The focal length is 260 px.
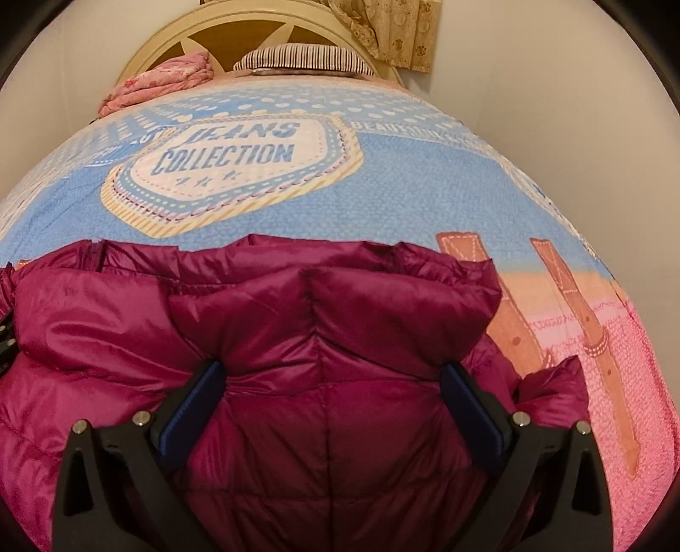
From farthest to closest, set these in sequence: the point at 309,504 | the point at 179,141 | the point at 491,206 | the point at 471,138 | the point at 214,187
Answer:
the point at 471,138 → the point at 179,141 → the point at 491,206 → the point at 214,187 → the point at 309,504

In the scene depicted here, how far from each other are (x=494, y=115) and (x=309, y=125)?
5.166ft

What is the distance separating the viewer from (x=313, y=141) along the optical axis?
0.948 feet

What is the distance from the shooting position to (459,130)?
477mm

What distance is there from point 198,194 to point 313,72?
1112 millimetres

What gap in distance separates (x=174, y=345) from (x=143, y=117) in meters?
0.74

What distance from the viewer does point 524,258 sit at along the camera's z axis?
189 mm

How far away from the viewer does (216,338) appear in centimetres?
9.8

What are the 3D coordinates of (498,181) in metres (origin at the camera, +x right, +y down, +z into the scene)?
(0.238, -0.155, 0.294)

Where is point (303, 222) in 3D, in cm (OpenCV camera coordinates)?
(-2.1, -5.0, 18.6)

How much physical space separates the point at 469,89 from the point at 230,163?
1808 mm

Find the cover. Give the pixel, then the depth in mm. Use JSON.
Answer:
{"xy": [425, 182], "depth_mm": 247}

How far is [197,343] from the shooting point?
0.10m

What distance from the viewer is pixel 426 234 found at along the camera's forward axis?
19.0 centimetres

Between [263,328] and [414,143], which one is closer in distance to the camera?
[263,328]

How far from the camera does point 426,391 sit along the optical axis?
10.4cm

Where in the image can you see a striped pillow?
(297, 57)

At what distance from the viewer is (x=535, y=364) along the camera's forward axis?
4.84 inches

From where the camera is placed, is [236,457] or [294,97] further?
[294,97]
